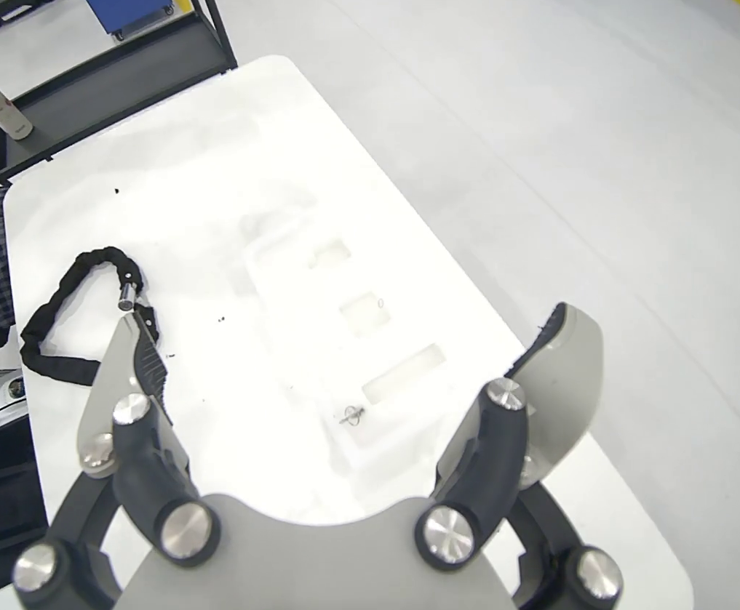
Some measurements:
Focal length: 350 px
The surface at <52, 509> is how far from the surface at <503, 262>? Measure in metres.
Close to 1.129 metres.
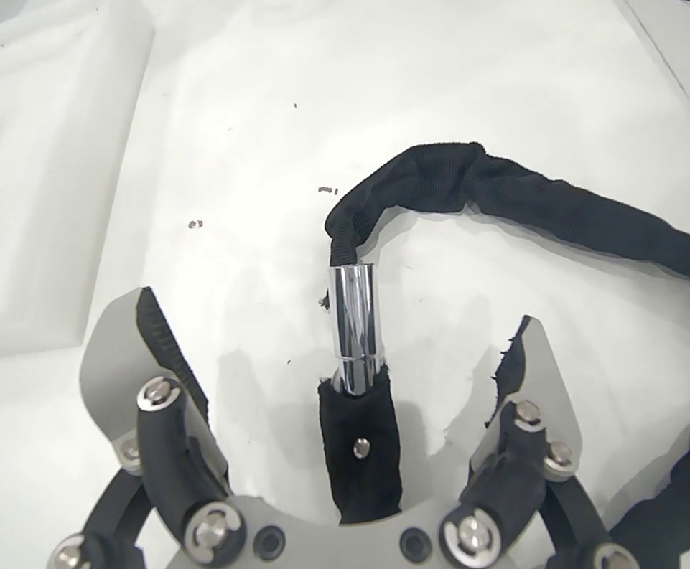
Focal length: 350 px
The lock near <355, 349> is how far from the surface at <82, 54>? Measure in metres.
Close to 0.275 metres.
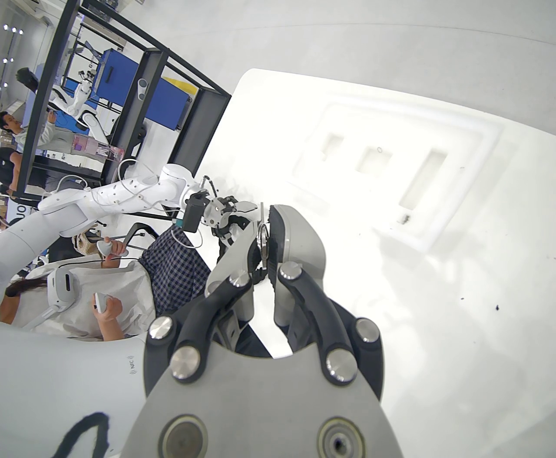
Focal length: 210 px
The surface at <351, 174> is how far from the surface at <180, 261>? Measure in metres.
Close to 0.709 metres.
